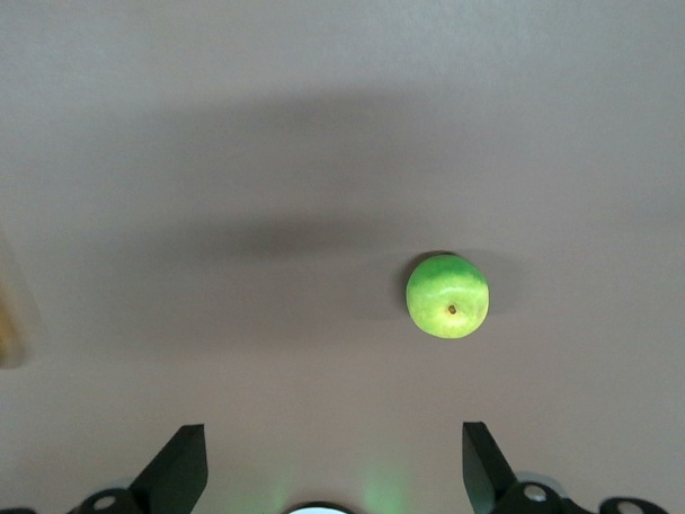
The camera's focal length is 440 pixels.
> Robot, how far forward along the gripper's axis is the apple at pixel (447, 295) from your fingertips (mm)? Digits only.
250
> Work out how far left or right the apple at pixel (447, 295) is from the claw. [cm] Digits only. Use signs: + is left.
-9.3
